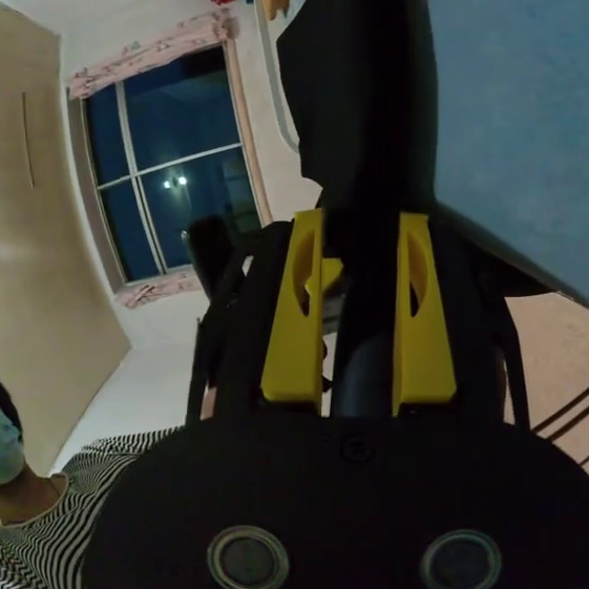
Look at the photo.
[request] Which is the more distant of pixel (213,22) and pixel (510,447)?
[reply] pixel (213,22)
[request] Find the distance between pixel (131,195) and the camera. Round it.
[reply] 15ft
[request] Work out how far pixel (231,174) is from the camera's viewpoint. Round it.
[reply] 15ft
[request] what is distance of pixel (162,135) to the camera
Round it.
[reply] 14ft
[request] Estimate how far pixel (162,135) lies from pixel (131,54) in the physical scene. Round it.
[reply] 5ft
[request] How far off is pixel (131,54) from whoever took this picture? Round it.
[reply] 11ft
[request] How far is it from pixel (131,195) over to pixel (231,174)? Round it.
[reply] 6ft
